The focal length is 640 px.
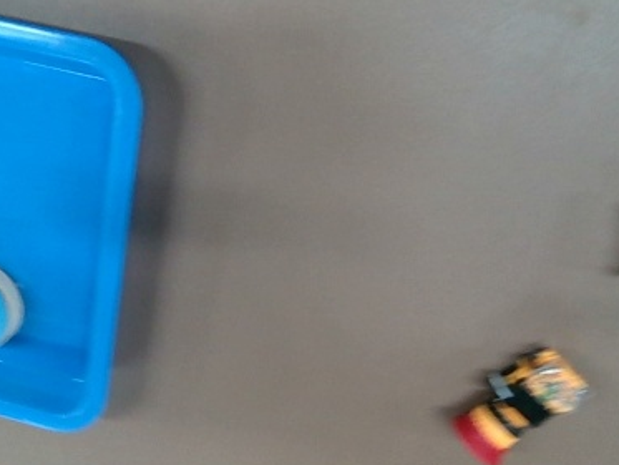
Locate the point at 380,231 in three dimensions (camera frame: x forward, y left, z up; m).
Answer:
(0.395, -0.043, 0.000)

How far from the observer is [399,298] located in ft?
1.335

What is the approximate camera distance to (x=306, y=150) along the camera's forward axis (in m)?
0.384

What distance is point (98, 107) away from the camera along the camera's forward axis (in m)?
0.384

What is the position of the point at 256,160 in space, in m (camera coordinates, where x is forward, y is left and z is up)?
(0.389, 0.033, 0.043)

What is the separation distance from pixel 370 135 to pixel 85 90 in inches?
6.83

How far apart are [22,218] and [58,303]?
6.3cm

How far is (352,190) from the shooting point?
389mm

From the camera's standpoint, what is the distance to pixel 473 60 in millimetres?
361

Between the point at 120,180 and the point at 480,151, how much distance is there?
0.208 m

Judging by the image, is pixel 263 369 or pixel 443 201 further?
pixel 263 369

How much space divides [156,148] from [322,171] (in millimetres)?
103

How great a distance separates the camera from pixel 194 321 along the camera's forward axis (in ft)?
1.398

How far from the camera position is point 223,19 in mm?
366

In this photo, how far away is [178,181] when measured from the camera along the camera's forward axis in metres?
0.397

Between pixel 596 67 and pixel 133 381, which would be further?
pixel 133 381

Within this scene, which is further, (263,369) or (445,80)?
(263,369)

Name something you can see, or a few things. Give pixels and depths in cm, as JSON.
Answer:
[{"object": "tray", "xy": [118, 185], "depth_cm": 36.9}]
